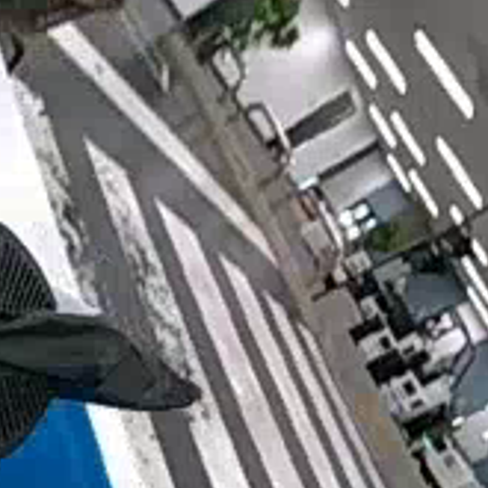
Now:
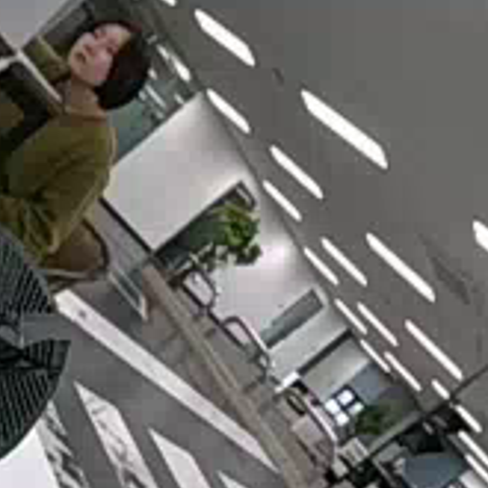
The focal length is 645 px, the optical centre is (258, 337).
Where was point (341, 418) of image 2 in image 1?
[352, 232]
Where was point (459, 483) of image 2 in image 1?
[454, 311]
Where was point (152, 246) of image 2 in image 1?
[183, 13]
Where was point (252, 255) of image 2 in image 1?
[289, 39]
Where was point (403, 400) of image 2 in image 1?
[417, 222]
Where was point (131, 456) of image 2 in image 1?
[134, 221]
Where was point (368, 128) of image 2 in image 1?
out of view
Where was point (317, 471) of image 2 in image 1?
[318, 275]
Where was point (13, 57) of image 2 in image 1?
out of view
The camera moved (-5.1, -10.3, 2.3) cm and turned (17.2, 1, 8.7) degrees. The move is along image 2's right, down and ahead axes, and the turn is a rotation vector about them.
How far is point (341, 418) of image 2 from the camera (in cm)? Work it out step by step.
Same point in image 1: (352, 232)
Lens distortion: small
Corrected for the turn = (352, 232) rotated by (-17.2, -1, -8.7) degrees = (338, 414)
Disparity in y = 414 - 418 = -4 px, too small to triangulate
Depth by eye ≈ 796.2 cm
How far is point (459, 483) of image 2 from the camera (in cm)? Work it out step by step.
Same point in image 1: (454, 311)
Lens distortion: small
Corrected for the turn = (454, 311) rotated by (-17.2, -1, -8.7) degrees = (455, 478)
Disparity in y = 478 - 483 = -5 px, too small to triangulate
Depth by eye ≈ 960.7 cm
